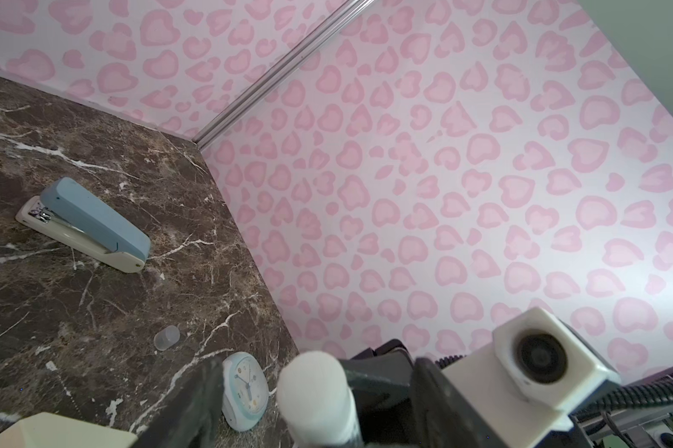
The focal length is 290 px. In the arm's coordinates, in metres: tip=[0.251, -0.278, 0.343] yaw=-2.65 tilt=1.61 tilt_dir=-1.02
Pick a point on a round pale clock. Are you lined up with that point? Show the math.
Round pale clock: pixel (245, 390)
Spot straight below the gripper: (304, 380)
Gap right in the image ≈ 0.217 m, after correcting for the viewing angle (in raw pixels, the point is left of the landing spot)
Gap up in the image ≈ 0.255 m, after correcting for the viewing angle (in raw pixels, the point is below the landing spot)
Image right, in the arm's axes = (cos(yaw), sin(yaw)) = (cos(-2.65), sin(-2.65)) = (-0.882, -0.472)
Image up, in the arm's axes = (-sin(yaw), cos(yaw)) = (0.472, -0.882)
Move = gap right × image right + gap up × image up = 0.217 × (-0.882, -0.472) + 0.255 × (0.472, -0.882) = (-0.071, -0.327) m
New position = tip + move = (0.251, -0.278) + (-0.071, -0.327) = (0.180, -0.605) m
Distance to move = √((-0.071)² + (-0.327)²) = 0.335 m
Lined up (within 0.02 m)? 0.335 ≥ 0.02, so no
